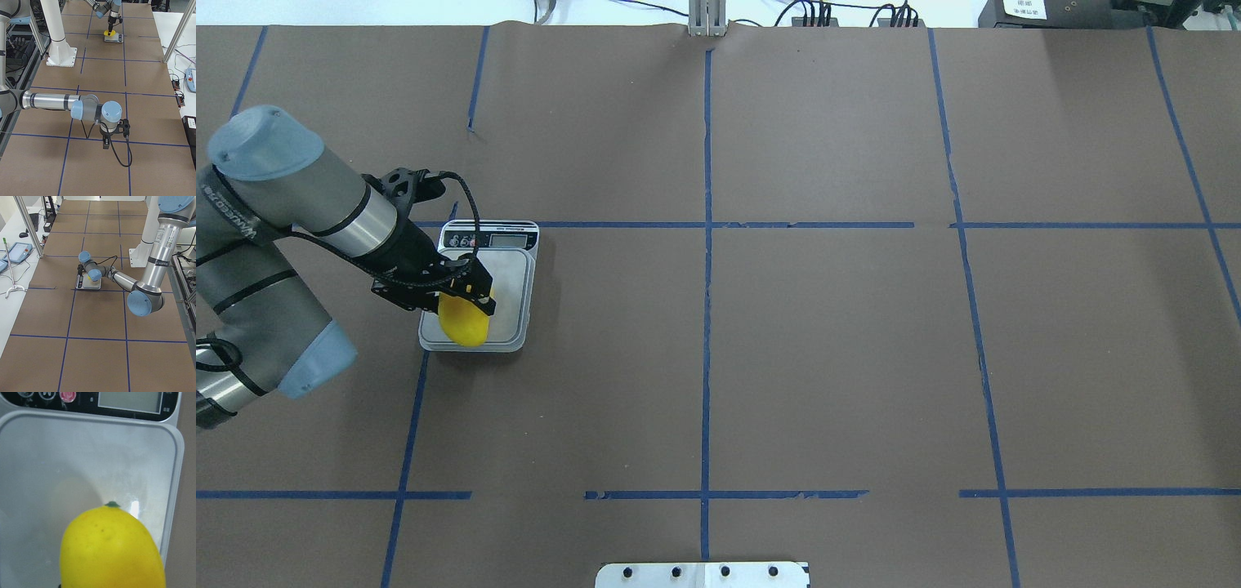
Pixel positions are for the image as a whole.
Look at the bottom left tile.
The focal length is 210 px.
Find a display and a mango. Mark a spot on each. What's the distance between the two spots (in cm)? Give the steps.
Display: pixel (130, 394), depth ≈ 15.8 cm
Mango: pixel (113, 552), depth ≈ 11.9 cm
Gap in the image plane ≈ 10.8 cm
Depth gap = 15.8 − 11.9 = 3.9 cm
Total distance = √(gap in the image plane² + depth gap²) = √(10.8² + 3.9²) = 11.5 cm
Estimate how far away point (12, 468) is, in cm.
14.6
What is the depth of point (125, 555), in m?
0.12
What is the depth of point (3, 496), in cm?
14.9
